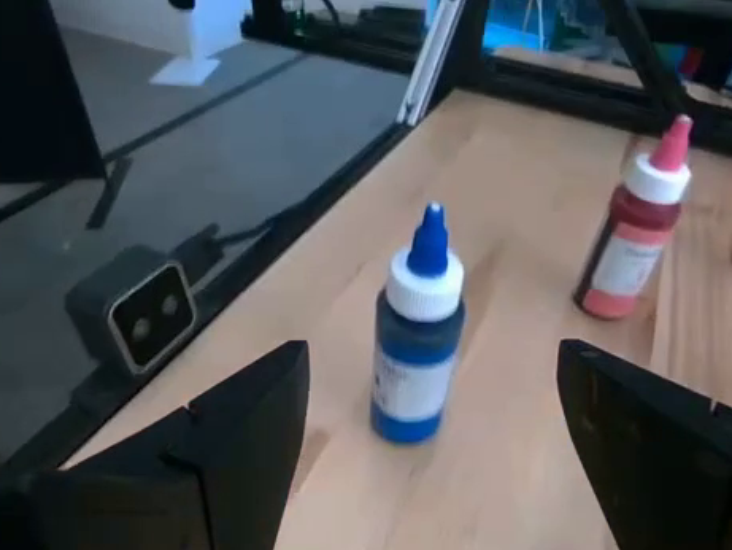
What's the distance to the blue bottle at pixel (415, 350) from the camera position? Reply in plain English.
Looks like 19.5 centimeters.
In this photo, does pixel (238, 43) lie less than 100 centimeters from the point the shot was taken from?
no
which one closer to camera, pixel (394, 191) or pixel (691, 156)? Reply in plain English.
The nearer one is pixel (394, 191).
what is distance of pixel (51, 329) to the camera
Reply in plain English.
136.1 centimeters from the camera.
